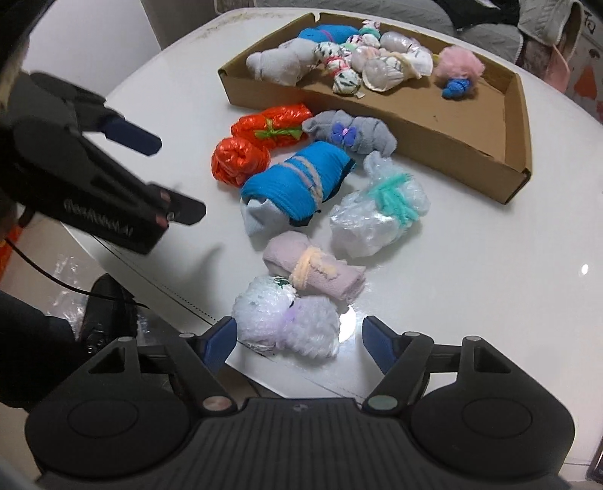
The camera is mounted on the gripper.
* **farther object (the spot at (x=212, y=338) | the spot at (x=287, y=191)):** The spot at (x=287, y=191)
* **viewer distance to the spot at (x=481, y=247):** 17.6 cm
* **the spot at (x=368, y=288) ↔ the spot at (x=481, y=247) distance:** 9.4 cm
* **camera range to the spot at (x=368, y=288):** 17.2 cm
* **depth at the spot at (x=184, y=248):** 19.6 cm
